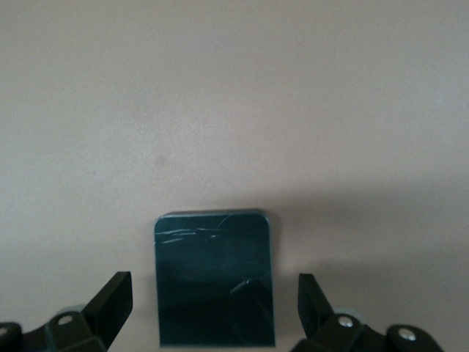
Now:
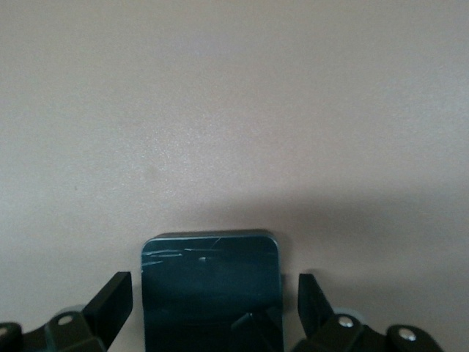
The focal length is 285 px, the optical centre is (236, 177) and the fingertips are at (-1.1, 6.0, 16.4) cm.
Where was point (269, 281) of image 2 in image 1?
[263, 253]
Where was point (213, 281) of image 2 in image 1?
[217, 255]
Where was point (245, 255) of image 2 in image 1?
[243, 232]
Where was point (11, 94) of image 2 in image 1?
[35, 90]
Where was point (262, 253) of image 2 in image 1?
[257, 230]
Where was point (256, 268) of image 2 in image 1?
[253, 242]
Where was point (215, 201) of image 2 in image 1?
[216, 185]
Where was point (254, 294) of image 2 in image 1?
[250, 264]
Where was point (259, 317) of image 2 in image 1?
[254, 283]
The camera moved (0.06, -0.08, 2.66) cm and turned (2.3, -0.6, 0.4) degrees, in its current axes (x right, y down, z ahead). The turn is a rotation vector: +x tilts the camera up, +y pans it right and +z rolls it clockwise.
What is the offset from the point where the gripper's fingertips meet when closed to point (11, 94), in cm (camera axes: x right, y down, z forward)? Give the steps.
In image 1: (35, 90)
Lens distortion: small
Corrected for the turn = (35, 90) rotated by (-2.3, 0.6, -0.4) degrees = (41, 104)
Parallax in x = 41 − 11 = 30 px
Pixels from centre = 41 − 236 = -195 px
Depth = (focal length × move right − pixels from centre × move ahead) / parallax = (285 × 0.06 − (-195) × 2.66) / 30 = (17.1 − (-518.7)) / 30 = 535.8 / 30 = 17.9 cm
Right of the camera ≈ -14.3 cm
Down from the camera ≈ -5.2 cm
From the fingertips = (right, down, depth) − fingertips = (-14.3, -5.2, 17.9) − (-1.1, 6.0, 16.4) = (-13.2, -11.2, 1.5) cm
Between the fingers? no
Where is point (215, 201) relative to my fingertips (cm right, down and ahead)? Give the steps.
In image 1: (216, 185)
Lens distortion: small
Corrected for the turn = (216, 185) rotated by (-2.3, 0.6, -0.4) degrees = (219, 197)
Parallax in x = 219 − 215 = 4 px, too small to triangulate
Depth by eye ≈ 16.2 cm
Right of the camera = (x − centre x) × depth / focal length = (215 − 236) × 16.2 / 285 = -1.2 cm
Down from the camera = (y − centre y) × depth / focal length = (201 − 177) × 16.2 / 285 = 1.4 cm
From the fingertips = (right, down, depth) − fingertips = (-1.2, 1.4, 16.2) − (-1.1, 6.0, 16.4) = (-0.1, -4.6, -0.2) cm
Between the fingers? no
